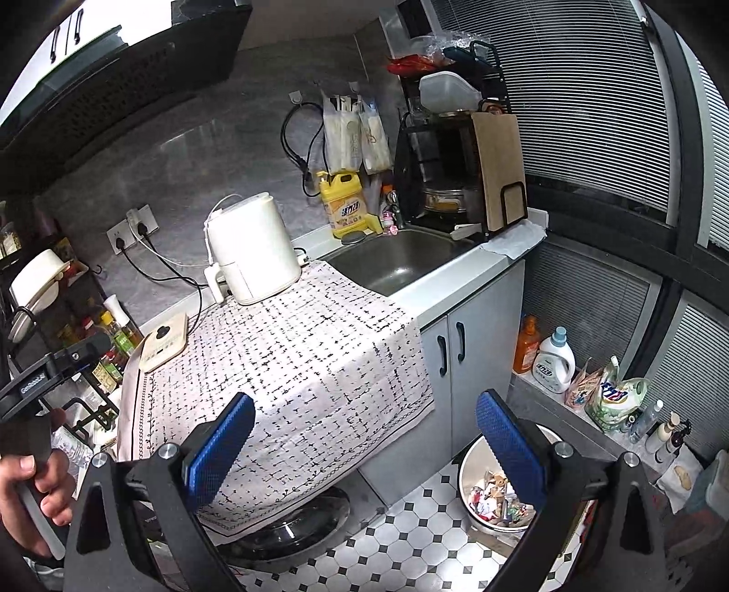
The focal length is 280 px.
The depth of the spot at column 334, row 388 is 18.6 in.
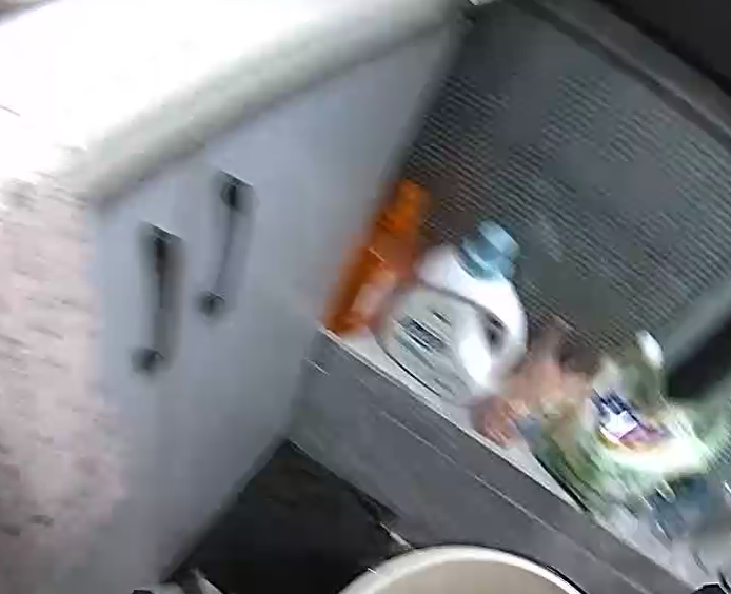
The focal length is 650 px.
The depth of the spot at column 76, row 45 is 9.7 in.
